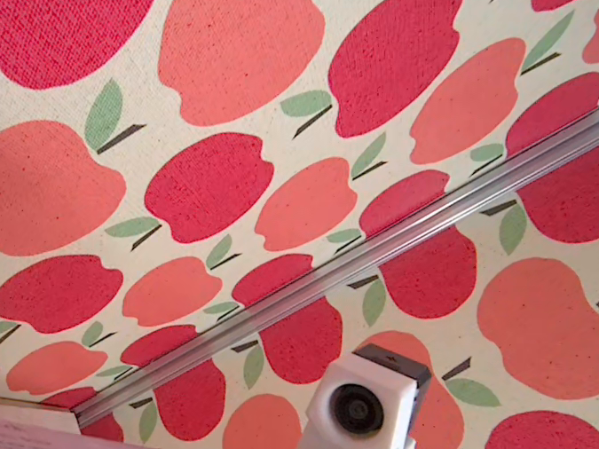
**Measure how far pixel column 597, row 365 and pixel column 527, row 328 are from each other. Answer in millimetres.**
87

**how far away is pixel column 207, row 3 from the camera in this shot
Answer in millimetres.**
445

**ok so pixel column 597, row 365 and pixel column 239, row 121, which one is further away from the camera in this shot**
pixel column 597, row 365

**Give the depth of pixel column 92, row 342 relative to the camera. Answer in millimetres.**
790

